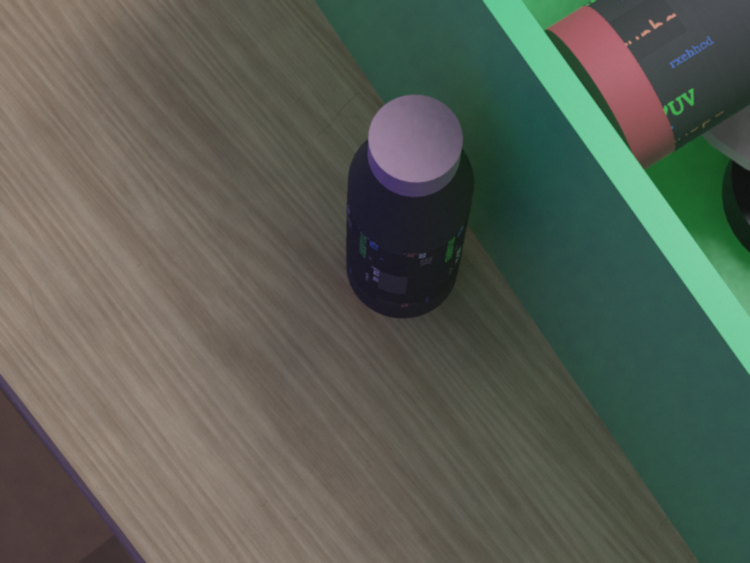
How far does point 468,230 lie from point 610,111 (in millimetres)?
129

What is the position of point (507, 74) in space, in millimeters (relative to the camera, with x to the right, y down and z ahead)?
(41, -64, 601)

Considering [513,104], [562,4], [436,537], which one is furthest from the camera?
[562,4]

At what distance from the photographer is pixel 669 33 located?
622 mm

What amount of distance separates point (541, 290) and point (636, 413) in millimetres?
58

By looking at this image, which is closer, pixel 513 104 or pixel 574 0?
pixel 513 104

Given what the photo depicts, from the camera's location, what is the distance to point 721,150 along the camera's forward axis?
2.276 ft

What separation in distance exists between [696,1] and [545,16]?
0.489ft

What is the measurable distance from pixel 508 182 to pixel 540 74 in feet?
0.297

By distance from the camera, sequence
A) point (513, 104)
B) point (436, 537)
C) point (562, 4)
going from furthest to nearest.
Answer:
1. point (562, 4)
2. point (436, 537)
3. point (513, 104)

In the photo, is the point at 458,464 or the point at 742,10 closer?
the point at 742,10

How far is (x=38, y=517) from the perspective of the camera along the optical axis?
5.093 ft

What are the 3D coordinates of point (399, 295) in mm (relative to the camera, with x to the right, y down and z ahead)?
(9, 5, 704)

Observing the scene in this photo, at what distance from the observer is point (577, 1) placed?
0.770 metres

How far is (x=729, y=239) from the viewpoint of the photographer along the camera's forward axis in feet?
2.428

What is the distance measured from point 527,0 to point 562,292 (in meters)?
0.149

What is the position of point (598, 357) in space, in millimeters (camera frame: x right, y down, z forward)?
(78, 26, 679)

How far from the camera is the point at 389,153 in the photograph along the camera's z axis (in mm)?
616

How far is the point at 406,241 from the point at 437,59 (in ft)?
0.211

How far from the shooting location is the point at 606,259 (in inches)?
24.07

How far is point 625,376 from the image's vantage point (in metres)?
0.662

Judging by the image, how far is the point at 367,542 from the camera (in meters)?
0.704
